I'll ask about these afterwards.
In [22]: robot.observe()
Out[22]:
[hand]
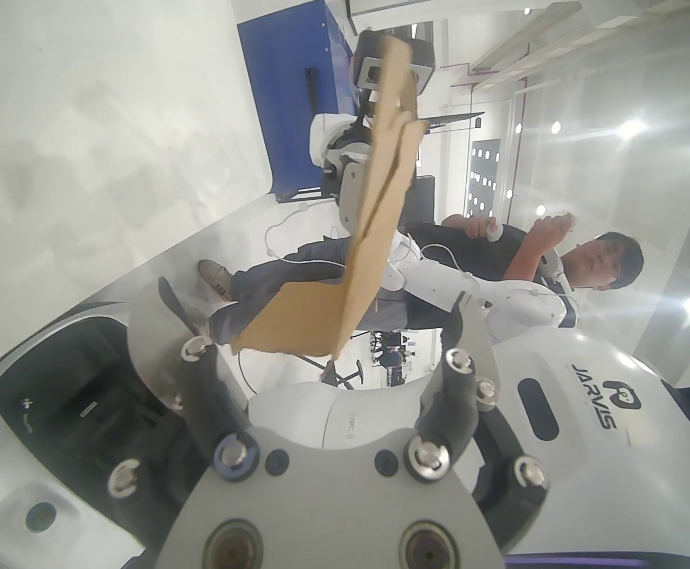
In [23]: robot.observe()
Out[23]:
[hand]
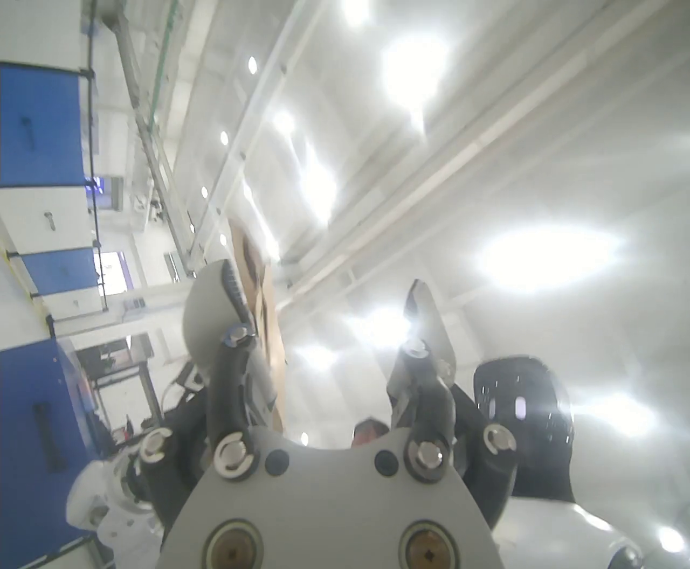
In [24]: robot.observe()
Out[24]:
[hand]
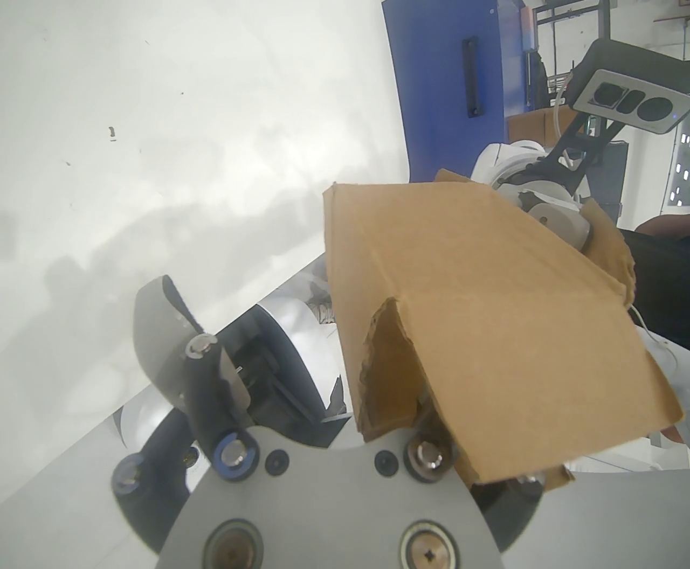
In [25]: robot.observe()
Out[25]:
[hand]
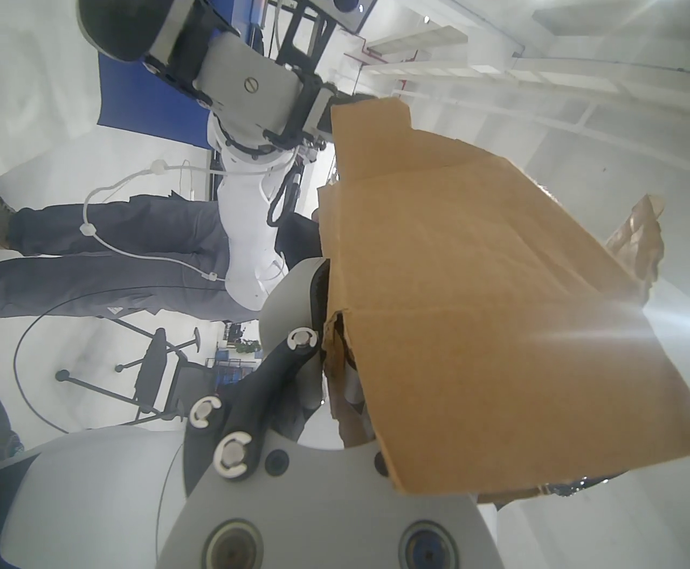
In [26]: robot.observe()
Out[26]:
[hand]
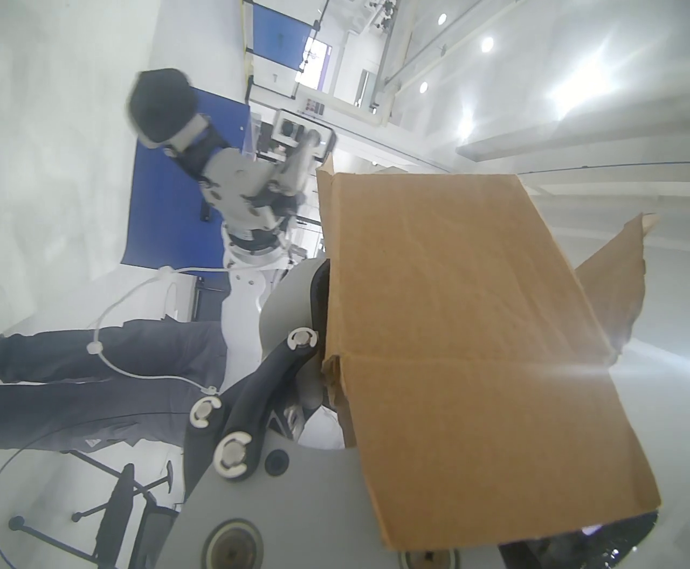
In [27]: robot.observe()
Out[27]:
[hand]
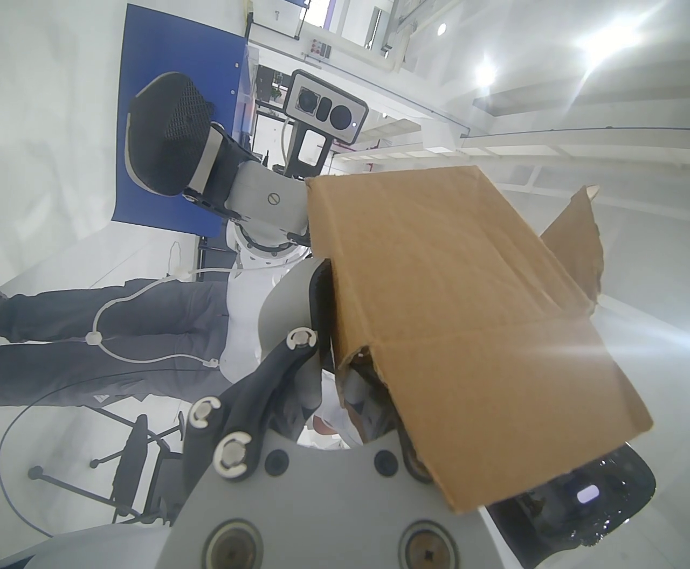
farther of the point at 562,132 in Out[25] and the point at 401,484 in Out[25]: The point at 562,132 in Out[25]
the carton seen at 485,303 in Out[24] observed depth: 3.0 inches
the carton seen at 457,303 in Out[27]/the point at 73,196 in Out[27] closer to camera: The carton seen at 457,303 in Out[27]
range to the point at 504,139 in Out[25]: 192.1 inches
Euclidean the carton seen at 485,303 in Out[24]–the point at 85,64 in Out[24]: 12.9 inches
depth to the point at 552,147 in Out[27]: 152.1 inches
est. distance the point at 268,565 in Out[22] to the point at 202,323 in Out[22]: 51.2 inches
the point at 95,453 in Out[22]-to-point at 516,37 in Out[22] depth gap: 171.6 inches
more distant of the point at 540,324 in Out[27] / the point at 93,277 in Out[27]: The point at 93,277 in Out[27]
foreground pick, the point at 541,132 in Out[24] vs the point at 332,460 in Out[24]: The point at 332,460 in Out[24]
